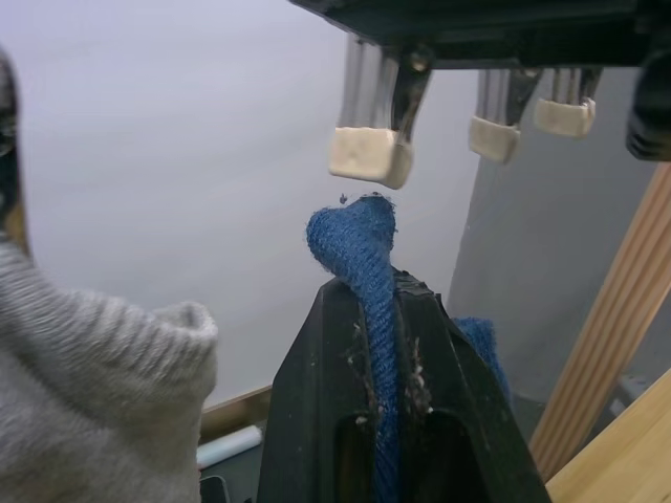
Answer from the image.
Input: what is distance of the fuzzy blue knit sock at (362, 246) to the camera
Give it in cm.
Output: The fuzzy blue knit sock at (362, 246) sits about 8.2 centimetres away.
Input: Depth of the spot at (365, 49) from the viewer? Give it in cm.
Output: Close to 10.4 centimetres.
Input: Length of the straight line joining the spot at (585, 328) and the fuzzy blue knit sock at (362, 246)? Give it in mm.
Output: About 396 millimetres, straight-line.
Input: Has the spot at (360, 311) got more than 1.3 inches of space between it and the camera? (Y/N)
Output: Y
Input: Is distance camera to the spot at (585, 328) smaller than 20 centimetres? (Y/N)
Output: N
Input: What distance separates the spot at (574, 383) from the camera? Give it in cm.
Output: 41.1 centimetres, roughly.
